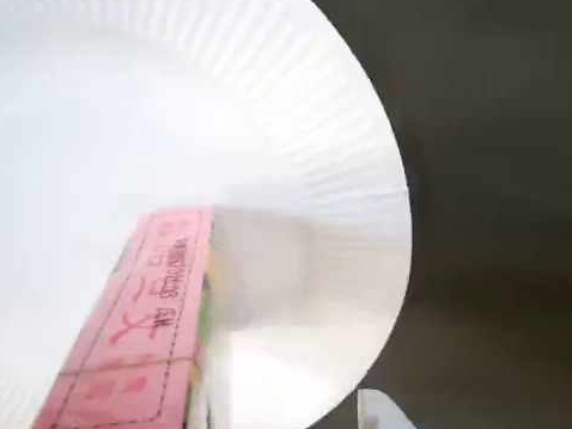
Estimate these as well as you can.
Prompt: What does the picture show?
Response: A blurry close-up of a pink box-like package with printed characters over a white plate with a ridged rim, on a dark surface.

Prompt: Depth estimate for pixel (60, 239), please. (Unit: inches)
Response: 5.5 inches.

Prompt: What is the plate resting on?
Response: A dark surface.

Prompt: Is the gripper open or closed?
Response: It's not clear, as too little of the gripper can be seen to tell.

Prompt: What's the straight distance from pixel (60, 239) over to pixel (72, 151)? (Unit: inches)
Response: 1.3 inches.

Prompt: what depth is the plate @ (52, 104) at
(Unit: inches)
Response: 4.9 inches.

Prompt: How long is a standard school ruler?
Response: A standard school ruler is about 30 centimetres long.

